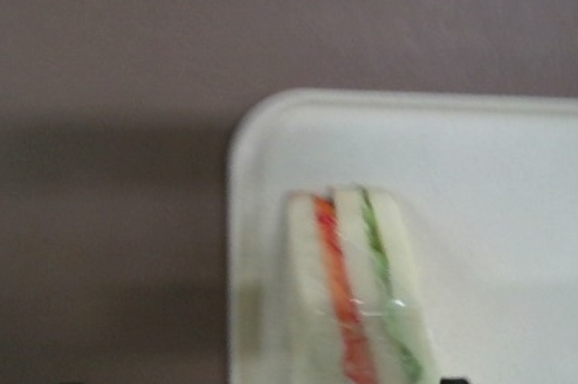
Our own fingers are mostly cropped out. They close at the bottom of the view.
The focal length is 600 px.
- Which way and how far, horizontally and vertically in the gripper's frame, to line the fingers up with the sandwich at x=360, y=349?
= 17 millimetres right and 22 millimetres down
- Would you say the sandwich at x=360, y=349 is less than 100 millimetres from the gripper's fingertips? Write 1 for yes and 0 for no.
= 1
